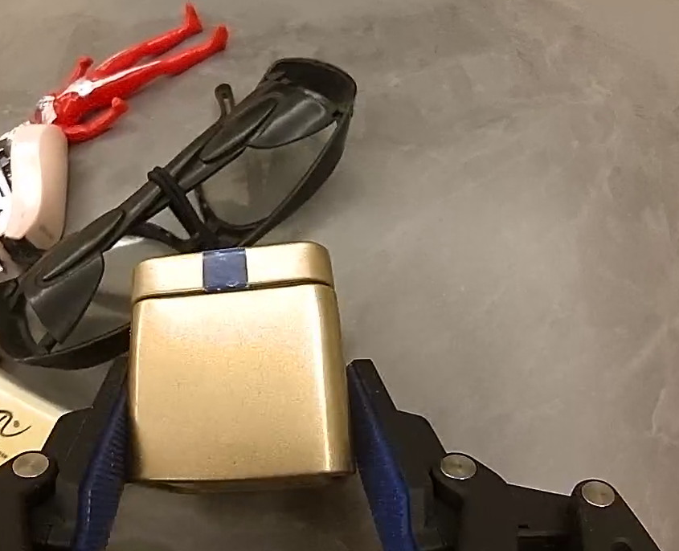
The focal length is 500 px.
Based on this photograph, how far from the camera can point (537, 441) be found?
133 millimetres

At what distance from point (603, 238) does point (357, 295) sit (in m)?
0.09

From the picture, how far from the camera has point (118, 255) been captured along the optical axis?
5.47 inches

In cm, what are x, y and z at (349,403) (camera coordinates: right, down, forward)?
(0.3, 2.9, 10.9)

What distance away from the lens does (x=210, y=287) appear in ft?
0.35

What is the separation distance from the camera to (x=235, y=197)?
154mm

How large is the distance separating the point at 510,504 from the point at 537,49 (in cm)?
20.8

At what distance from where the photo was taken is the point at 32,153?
0.528 ft

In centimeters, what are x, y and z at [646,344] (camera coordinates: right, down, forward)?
(10.5, 2.4, 14.4)

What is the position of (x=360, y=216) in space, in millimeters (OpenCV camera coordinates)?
(7, -20, 170)

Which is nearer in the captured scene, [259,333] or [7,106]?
[259,333]

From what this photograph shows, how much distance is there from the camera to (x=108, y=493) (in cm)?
7.7

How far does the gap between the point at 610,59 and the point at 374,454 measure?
8.73 inches

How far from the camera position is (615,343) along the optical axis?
14.5cm

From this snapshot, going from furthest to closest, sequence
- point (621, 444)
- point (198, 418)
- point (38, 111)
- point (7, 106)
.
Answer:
point (7, 106) → point (38, 111) → point (621, 444) → point (198, 418)

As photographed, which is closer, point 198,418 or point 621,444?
point 198,418

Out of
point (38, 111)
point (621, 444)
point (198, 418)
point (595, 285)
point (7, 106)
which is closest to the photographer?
point (198, 418)

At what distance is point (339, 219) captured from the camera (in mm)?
170

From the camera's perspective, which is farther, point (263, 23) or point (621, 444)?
point (263, 23)

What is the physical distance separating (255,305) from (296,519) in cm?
6.5

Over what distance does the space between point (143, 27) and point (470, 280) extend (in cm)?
21.6

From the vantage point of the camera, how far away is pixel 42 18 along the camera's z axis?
0.832ft

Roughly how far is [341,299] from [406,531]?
91 mm
